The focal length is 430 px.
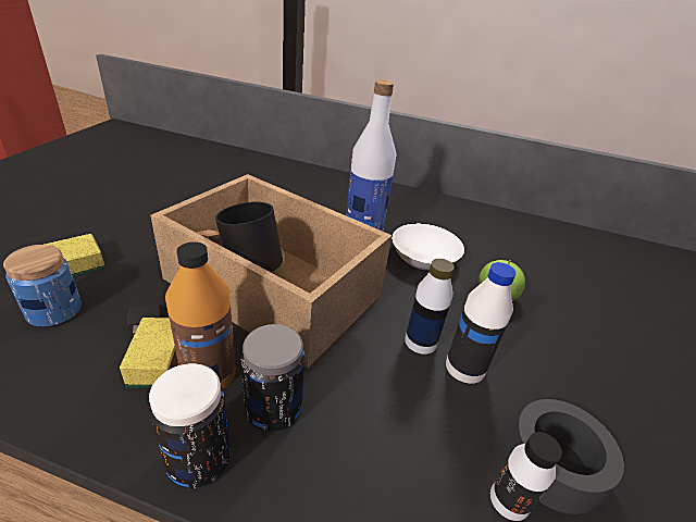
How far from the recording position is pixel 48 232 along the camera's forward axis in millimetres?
776

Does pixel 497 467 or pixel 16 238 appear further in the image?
pixel 16 238

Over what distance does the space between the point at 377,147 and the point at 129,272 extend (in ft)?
1.506

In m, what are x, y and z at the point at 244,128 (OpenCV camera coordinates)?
(-0.276, -0.351, 1.140)

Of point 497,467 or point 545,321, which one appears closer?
point 497,467

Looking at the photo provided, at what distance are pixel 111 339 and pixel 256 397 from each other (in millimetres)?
261

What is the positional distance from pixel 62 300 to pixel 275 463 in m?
0.371

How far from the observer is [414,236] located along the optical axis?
85.1 cm

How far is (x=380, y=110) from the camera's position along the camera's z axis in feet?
2.267

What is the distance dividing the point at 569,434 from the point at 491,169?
63.9cm

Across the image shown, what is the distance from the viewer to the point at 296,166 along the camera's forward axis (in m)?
1.107

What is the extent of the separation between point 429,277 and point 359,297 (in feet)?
0.395

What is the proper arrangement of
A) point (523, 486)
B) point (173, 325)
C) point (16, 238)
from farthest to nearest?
point (16, 238) → point (173, 325) → point (523, 486)

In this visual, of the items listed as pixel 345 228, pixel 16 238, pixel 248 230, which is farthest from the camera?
pixel 16 238

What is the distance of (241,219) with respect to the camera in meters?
0.666

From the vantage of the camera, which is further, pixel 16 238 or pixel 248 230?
pixel 16 238

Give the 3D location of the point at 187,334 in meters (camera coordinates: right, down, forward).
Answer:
(-0.177, 0.081, 0.474)

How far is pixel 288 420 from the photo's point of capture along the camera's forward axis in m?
0.497

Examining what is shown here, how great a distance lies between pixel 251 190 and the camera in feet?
2.530

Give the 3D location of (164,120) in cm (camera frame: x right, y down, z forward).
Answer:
(-51.4, -39.5, 120.4)

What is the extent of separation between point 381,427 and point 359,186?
405 mm

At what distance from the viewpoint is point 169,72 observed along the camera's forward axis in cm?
111.9

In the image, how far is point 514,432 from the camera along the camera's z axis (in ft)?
1.627
